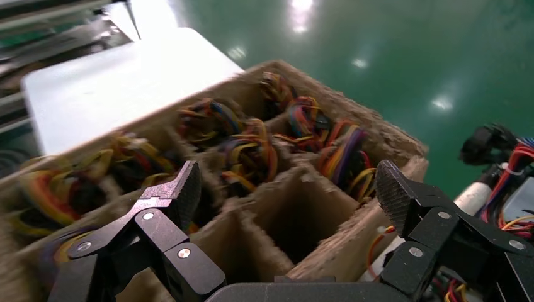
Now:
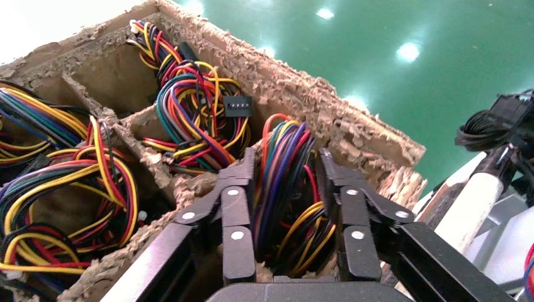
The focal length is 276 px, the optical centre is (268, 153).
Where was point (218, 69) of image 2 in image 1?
[311, 101]
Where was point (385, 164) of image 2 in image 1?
[407, 155]
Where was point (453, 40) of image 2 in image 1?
[484, 94]
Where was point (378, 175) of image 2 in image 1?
[403, 161]
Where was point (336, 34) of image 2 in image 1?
[372, 82]
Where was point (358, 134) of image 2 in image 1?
[393, 139]
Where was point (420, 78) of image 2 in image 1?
[450, 126]
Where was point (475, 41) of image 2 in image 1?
[506, 97]
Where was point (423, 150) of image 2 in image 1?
[427, 148]
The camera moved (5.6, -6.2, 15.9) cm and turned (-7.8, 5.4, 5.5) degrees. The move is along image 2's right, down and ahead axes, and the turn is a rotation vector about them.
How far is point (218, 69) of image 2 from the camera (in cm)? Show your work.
In image 1: (311, 101)
Lens distortion: small
Without the rotation = (311, 101) rotated by (7.8, -5.4, -5.5) degrees = (279, 59)
Parallax in x = 279 − 218 = 61 px
Pixels from centre = 279 − 268 = 11 px
Depth = (focal length × move right − pixels from centre × move ahead) / parallax = (276 × 5.6 − 11 × 15.9) / 61 = (1545.6 − 174.9) / 61 = 1370.7 / 61 = 22.5 cm
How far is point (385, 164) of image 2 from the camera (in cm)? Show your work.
In image 1: (407, 155)
Lens distortion: small
Without the rotation = (407, 155) rotated by (7.8, -5.4, -5.5) degrees = (375, 106)
Parallax in y = 106 − 164 = -58 px
Pixels from centre = 106 − 153 = -47 px
Depth = (focal length × move down − pixels from centre × move ahead) / parallax = (276 × (-6.2) − (-47) × 15.9) / (-58) = (-1711.2 − (-747.3)) / (-58) = -963.9 / (-58) = 16.6 cm
